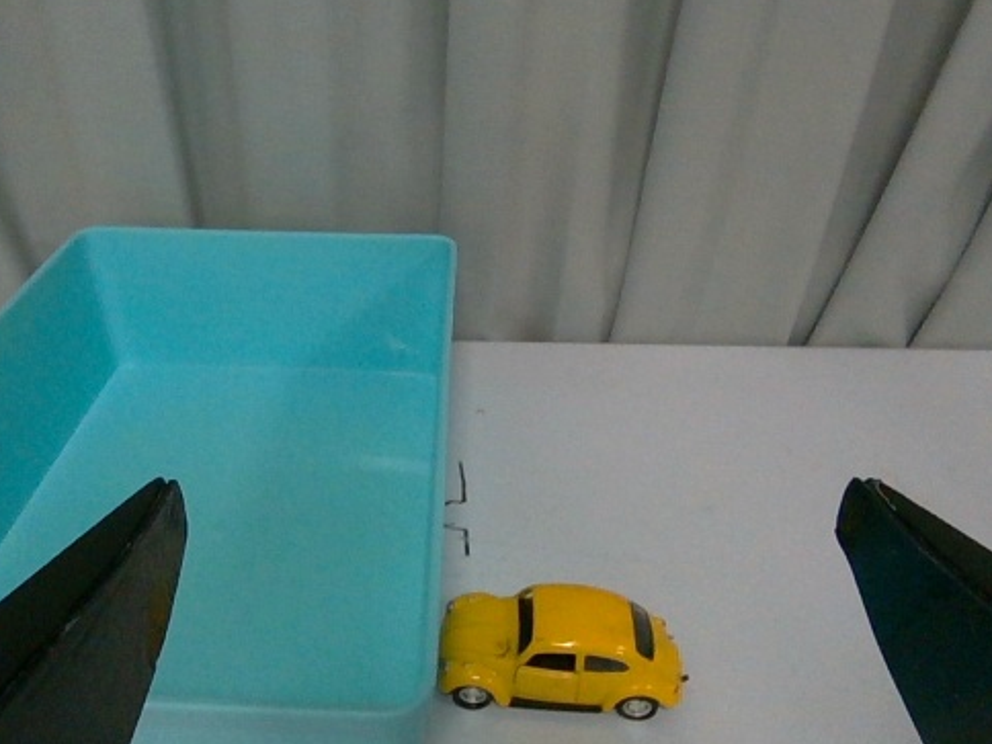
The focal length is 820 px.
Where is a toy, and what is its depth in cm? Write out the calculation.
Position in the image: (562, 646)
Edges: (559, 709), (567, 585)
Span in the image = sqrt((567 - 559)**2 + (709 - 585)**2) = 124 px
Real span ~ 5.2 cm
Distance = focal length * real span / span in the image = 820 * 5.2 / 124 = 34.4 cm
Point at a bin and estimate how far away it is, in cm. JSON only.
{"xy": [285, 517], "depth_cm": 44.3}
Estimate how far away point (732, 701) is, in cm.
35.9
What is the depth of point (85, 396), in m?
0.52
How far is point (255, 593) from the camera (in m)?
0.40
